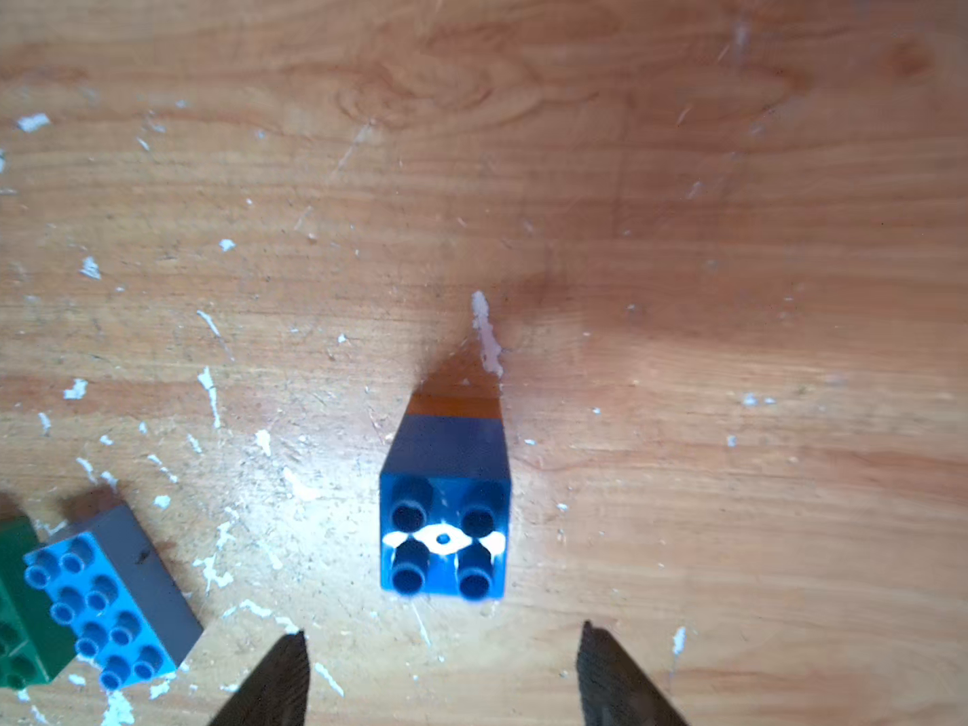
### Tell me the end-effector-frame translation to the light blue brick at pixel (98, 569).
left by 130 mm, down by 42 mm, forward by 62 mm

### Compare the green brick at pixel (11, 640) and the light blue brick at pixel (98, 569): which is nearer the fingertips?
the light blue brick

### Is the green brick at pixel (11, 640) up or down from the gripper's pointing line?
down

